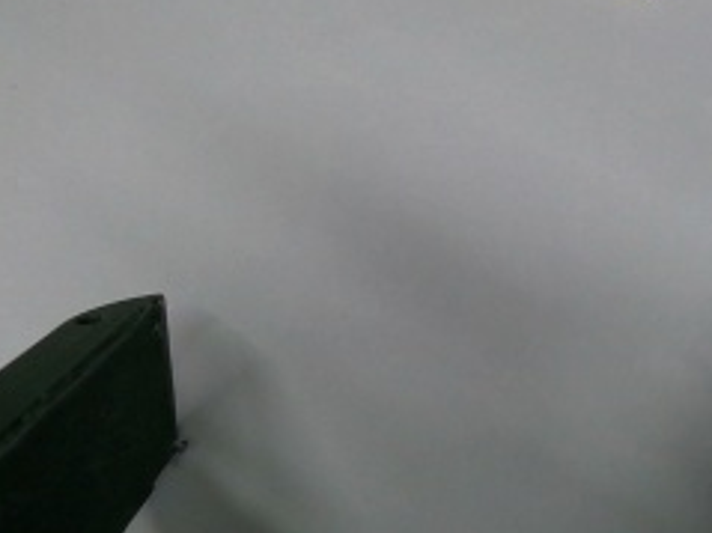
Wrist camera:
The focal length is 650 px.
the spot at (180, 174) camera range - 12.3cm
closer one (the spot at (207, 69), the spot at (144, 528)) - the spot at (144, 528)
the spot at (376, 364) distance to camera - 10.4cm
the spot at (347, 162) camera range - 12.2cm
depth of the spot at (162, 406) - 8.3cm
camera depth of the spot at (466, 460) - 9.7cm
